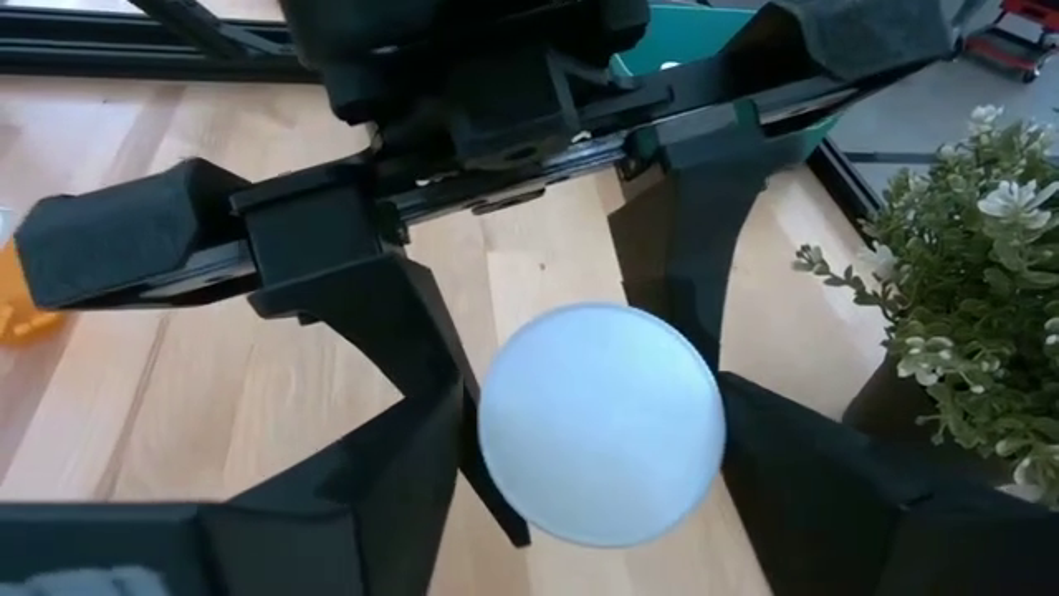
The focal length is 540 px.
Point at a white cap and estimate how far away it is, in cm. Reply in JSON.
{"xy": [601, 416], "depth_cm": 9.8}
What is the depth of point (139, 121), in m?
0.412
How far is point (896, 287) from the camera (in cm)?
23.1
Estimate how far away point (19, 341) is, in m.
0.284
